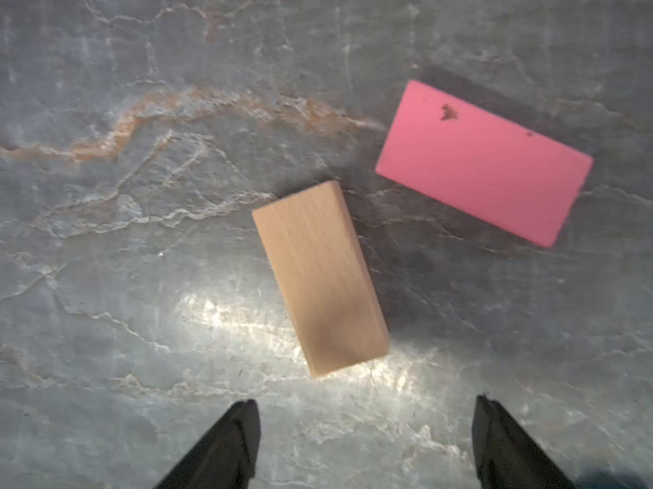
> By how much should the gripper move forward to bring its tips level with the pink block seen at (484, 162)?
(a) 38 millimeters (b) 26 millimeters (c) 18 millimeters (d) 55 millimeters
a
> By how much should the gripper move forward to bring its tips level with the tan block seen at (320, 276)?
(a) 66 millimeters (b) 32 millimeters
b
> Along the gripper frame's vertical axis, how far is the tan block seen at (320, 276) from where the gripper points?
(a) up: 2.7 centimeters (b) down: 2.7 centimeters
a
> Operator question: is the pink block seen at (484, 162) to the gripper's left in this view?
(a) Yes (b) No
b
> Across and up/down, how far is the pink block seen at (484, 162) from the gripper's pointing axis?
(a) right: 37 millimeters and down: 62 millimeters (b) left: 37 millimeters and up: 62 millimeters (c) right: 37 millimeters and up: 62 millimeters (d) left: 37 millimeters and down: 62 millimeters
c
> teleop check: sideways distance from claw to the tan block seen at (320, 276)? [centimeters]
left: 1.5 centimeters
